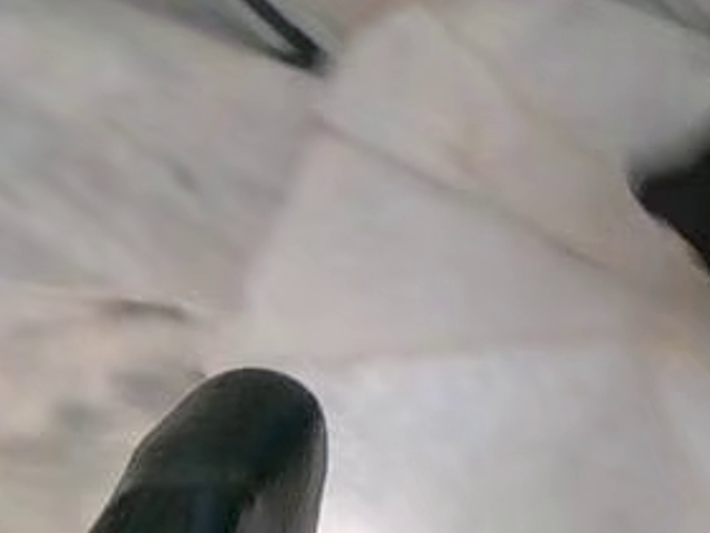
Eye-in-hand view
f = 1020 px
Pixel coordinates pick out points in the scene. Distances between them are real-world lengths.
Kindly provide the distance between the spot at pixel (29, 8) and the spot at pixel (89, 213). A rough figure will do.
Somewhere around 21 centimetres.
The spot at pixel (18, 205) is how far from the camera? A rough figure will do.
I'd estimate 87 centimetres.
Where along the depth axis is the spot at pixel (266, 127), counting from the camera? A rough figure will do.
87 centimetres.
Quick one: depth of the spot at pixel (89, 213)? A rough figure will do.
85 centimetres, roughly.
